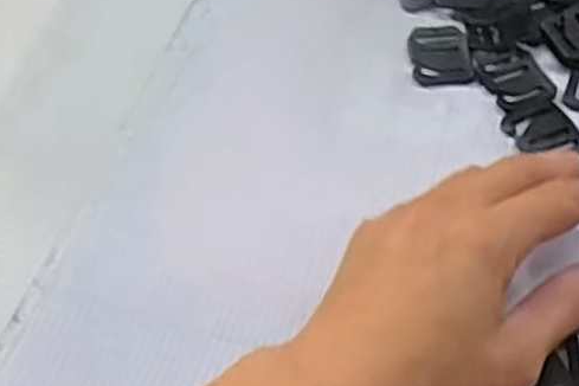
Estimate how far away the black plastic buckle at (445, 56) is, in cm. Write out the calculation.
Opposite edges: (408, 56), (471, 56)
True span ≈ 3.1 cm
Span in pixels = 471 - 408 = 63 px
Focal length ≈ 860 px
Distance from the camera = focal length * true span / span in pixels = 860 * 3.1 / 63 = 42.3 cm
